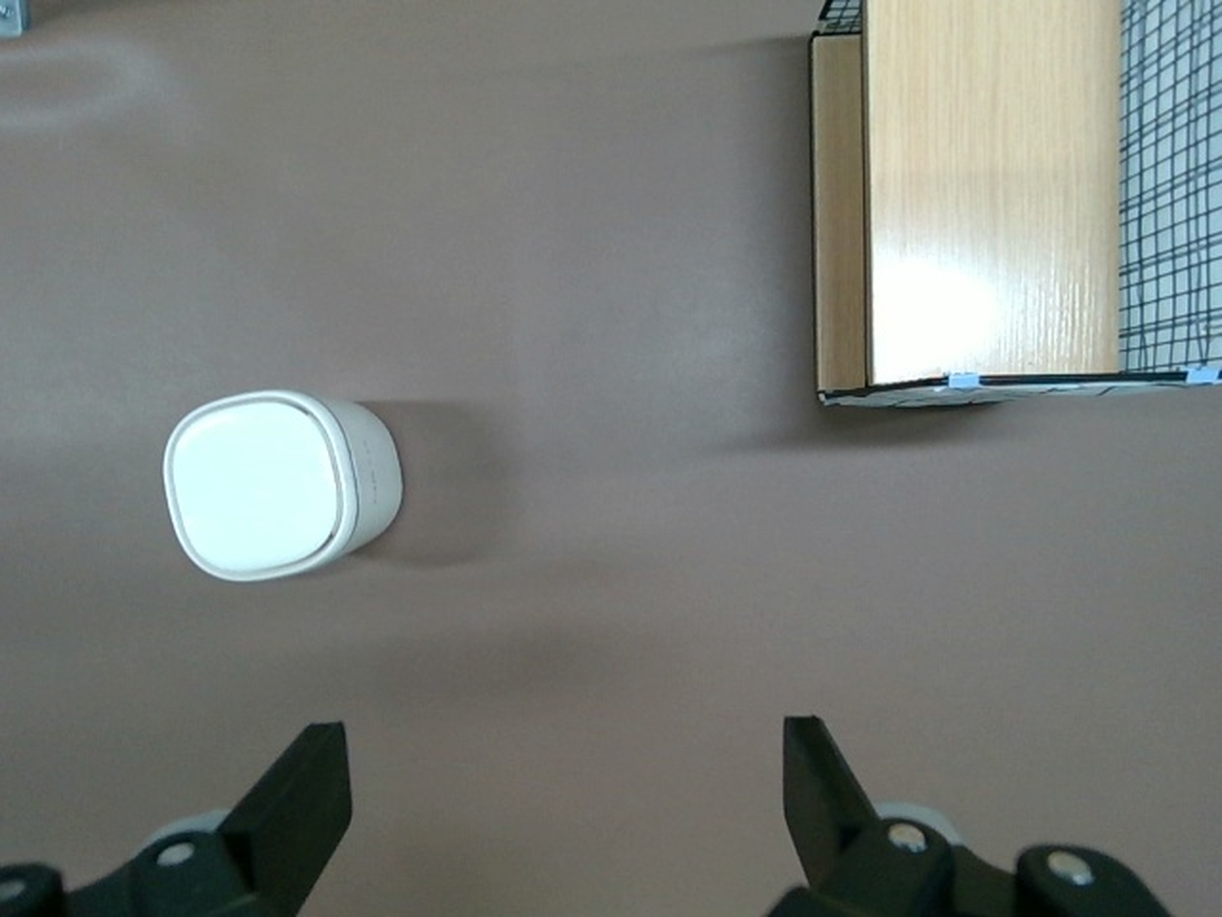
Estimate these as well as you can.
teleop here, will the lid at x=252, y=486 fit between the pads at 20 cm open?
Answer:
Yes
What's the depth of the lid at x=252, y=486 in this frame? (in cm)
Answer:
Approximately 51.1 cm
